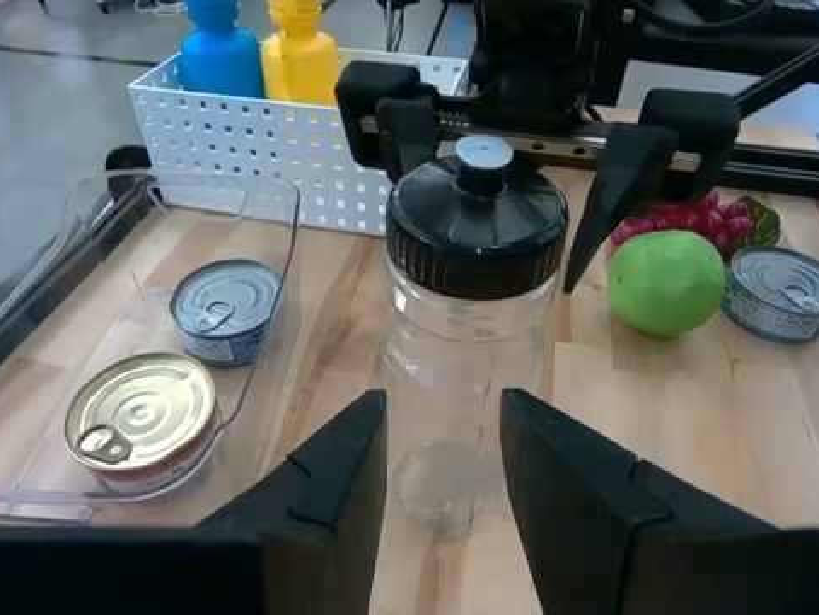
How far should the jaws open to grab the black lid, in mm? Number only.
64
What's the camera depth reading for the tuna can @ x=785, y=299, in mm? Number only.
425
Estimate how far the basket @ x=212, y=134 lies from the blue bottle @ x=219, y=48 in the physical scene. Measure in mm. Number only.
86
